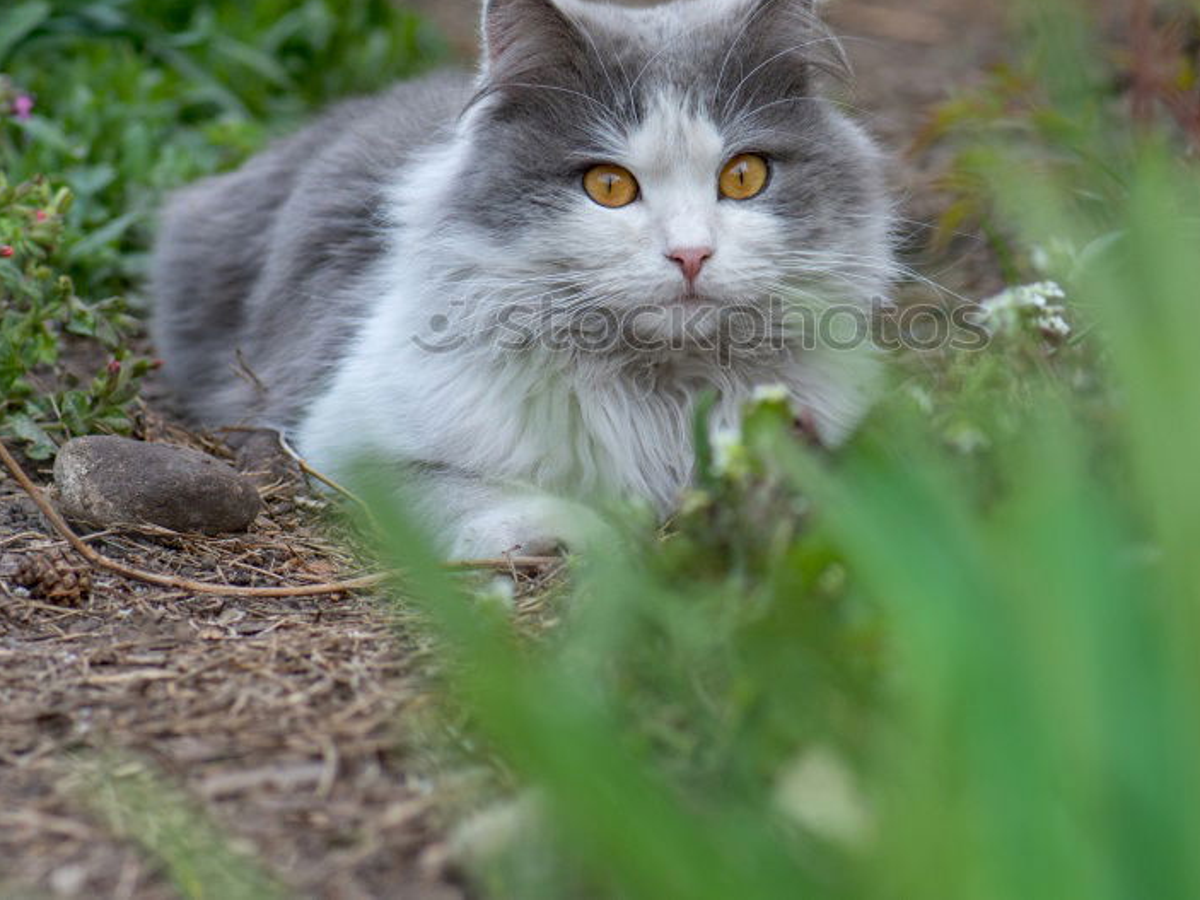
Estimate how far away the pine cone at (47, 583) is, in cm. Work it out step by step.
Opposite edges: (16, 566), (91, 591)
Physical size: about 11.8 cm
Size in pixels = sqrt((91 - 16)^2 + (591 - 566)^2) = 79 px
Focal length: about 1660 px
Distance = focal length * physical size / size in pixels = 1660 * 11.8 / 79 = 247.9 cm
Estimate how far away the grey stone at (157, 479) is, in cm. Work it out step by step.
Opposite edges: (53, 480), (258, 492)
Physical size: about 34.2 cm
Size in pixels = sqrt((258 - 53)^2 + (492 - 480)^2) = 205 px
Distance = focal length * physical size / size in pixels = 1660 * 34.2 / 205 = 276.9 cm
